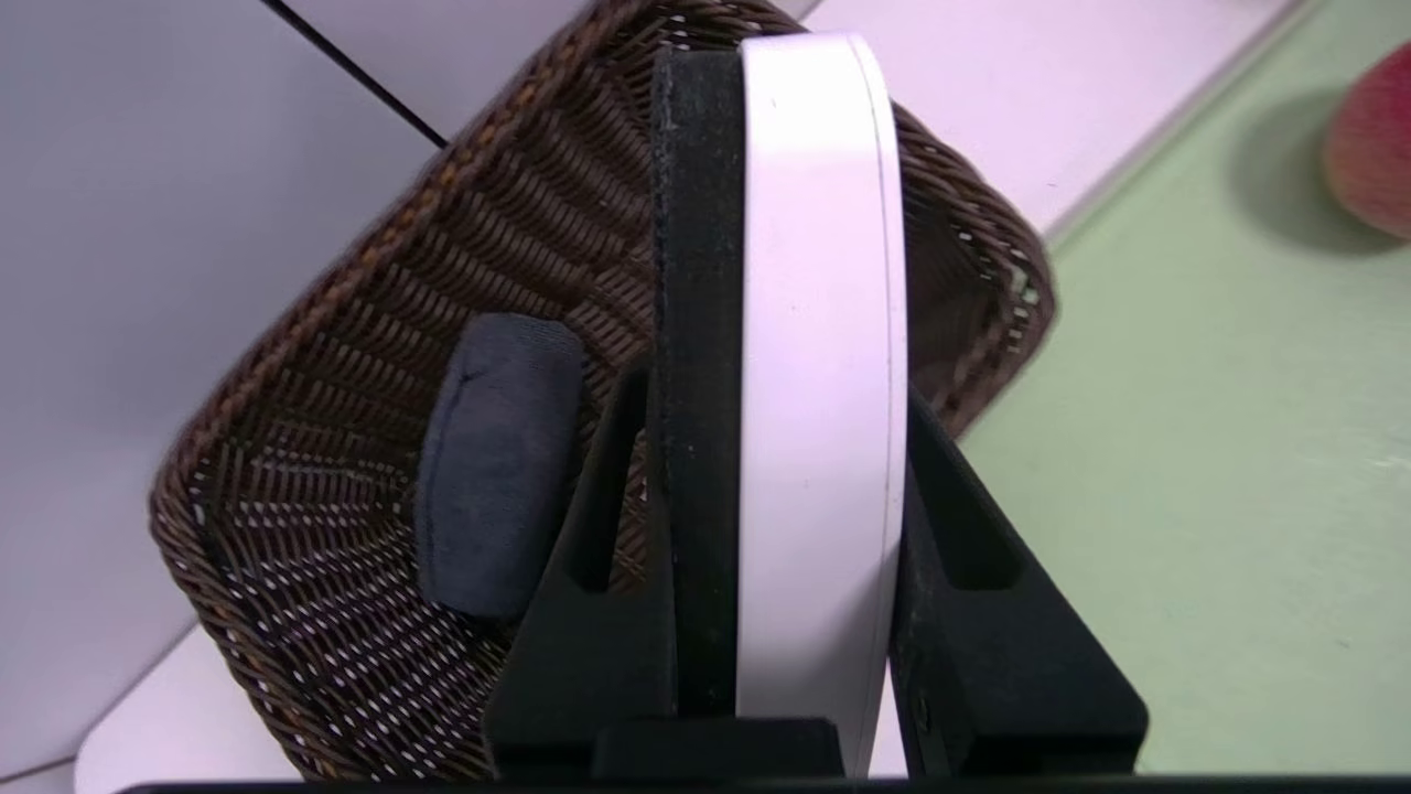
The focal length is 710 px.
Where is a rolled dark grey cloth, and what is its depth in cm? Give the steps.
Position in the image: (496, 463)
Opposite edges: (464, 616), (533, 318)
Apparent size = √((533 − 464)² + (616 − 318)²) = 306 px
Actual size ≈ 12.3 cm
Depth = focal length × actual size / apparent size = 710 × 12.3 / 306 = 28.5 cm
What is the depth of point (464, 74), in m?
0.25
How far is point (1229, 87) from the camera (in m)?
0.30
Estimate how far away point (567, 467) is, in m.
0.31
